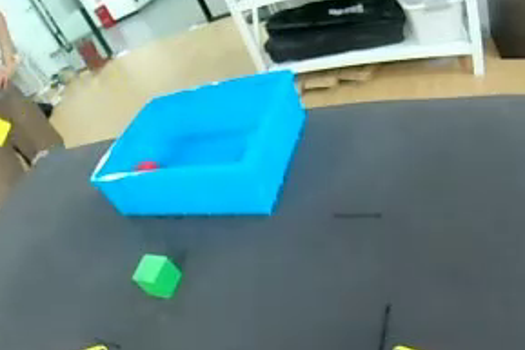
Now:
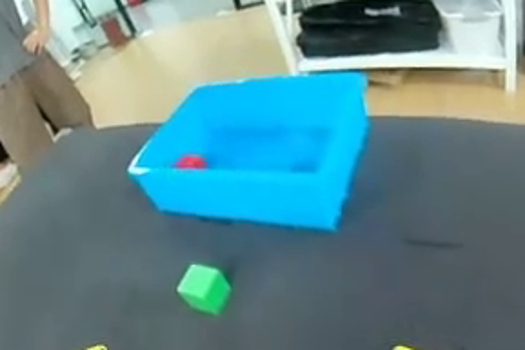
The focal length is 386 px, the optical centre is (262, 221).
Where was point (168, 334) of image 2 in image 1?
[130, 322]
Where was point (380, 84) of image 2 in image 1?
[349, 81]
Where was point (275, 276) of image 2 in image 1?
[221, 260]
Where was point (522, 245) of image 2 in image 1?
[454, 209]
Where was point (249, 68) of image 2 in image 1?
[223, 78]
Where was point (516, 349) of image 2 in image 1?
[450, 306]
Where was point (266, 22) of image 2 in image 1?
[234, 32]
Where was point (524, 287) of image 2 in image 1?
[456, 247]
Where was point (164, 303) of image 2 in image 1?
[127, 295]
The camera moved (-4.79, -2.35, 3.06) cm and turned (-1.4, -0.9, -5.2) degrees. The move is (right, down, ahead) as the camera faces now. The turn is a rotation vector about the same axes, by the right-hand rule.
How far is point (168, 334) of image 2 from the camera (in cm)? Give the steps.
Same point in image 1: (130, 322)
Lens distortion: too large to triangulate
Estimated depth ≈ 33.3 cm
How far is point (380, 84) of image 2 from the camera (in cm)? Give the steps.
Same point in image 1: (349, 81)
Lens distortion: too large to triangulate
Estimated depth ≈ 178.0 cm
